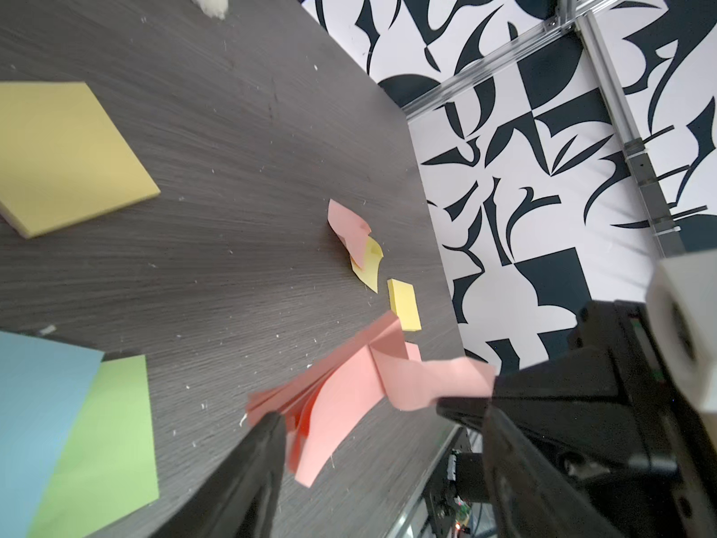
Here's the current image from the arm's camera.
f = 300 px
- For this photo, is the surface at (550, 438) or the surface at (265, 465) closer to the camera? Tell me briefly.
- That would be the surface at (265, 465).
- As seen in the photo, which lies farther from the camera: the surface at (149, 117) or the surface at (569, 497)? Tell me briefly.
- The surface at (149, 117) is further away.
- what's the real distance the surface at (550, 438) to the surface at (519, 459)
Tell me briefly.
- It's about 69 mm.
- the depth at the surface at (519, 459)? Tell me briefly.
- I'd say 72 mm.
- Distance, the surface at (147, 279) to the surface at (154, 130)? Tell me briefly.
- Estimated: 111 mm.
- Find the depth of the surface at (147, 279). Tell me briefly.
- Approximately 212 mm.
- What's the distance from my viewpoint to the surface at (154, 130)? Tell me briefly.
- Close to 240 mm.
